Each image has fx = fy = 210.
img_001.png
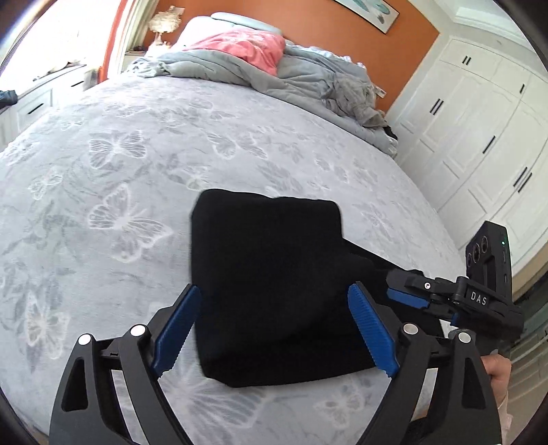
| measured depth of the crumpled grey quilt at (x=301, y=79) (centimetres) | 113 |
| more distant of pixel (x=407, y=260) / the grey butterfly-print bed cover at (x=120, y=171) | pixel (x=407, y=260) |
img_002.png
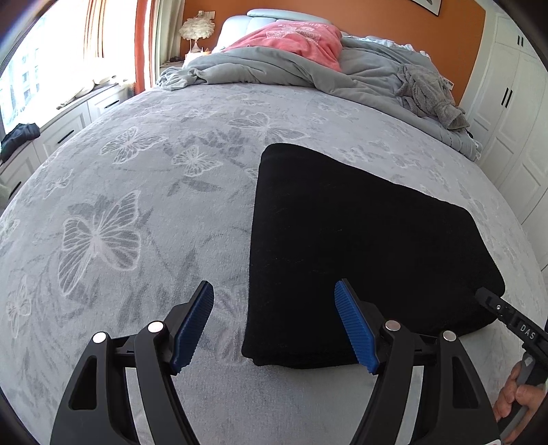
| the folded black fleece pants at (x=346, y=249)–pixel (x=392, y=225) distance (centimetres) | 7 |
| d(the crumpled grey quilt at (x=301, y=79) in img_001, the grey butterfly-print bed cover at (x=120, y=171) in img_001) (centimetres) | 133 |
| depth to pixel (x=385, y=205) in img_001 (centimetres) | 59 |
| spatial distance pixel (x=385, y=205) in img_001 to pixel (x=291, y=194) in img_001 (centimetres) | 37 |
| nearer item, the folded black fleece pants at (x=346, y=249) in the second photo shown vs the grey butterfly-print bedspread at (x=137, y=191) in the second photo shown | folded black fleece pants |
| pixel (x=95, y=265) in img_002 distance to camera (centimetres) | 14 |
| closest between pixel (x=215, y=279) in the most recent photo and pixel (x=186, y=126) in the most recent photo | pixel (x=215, y=279) in the most recent photo |
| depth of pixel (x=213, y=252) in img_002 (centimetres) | 18 |
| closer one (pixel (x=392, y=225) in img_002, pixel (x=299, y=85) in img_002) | pixel (x=392, y=225) in img_002 |
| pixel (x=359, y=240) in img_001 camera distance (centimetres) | 39 |
